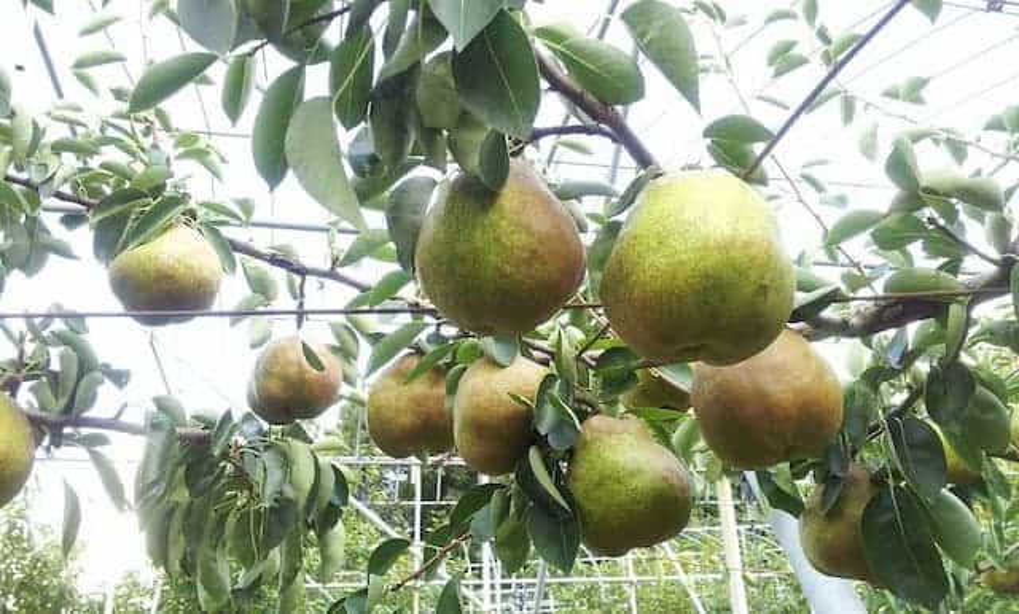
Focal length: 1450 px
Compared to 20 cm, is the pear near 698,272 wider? Nope
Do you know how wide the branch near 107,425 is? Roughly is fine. 1 cm
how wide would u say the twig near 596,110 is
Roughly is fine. 1 cm
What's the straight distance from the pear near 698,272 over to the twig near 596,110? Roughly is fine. 11 cm
